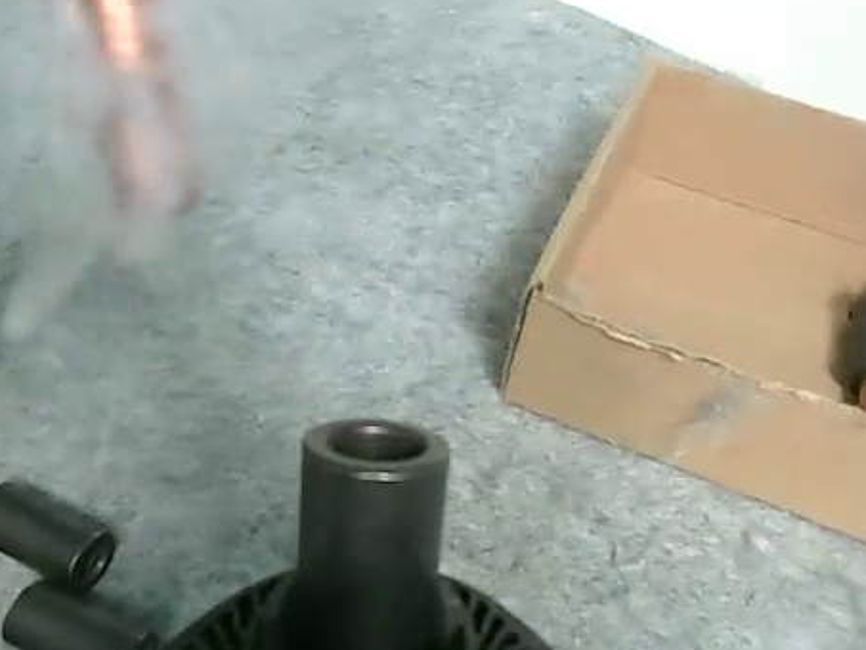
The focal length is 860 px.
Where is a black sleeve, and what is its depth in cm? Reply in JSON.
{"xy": [373, 549], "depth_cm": 9.6}
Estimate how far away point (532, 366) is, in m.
0.27
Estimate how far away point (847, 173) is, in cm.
33.4
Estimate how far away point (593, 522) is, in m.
0.26
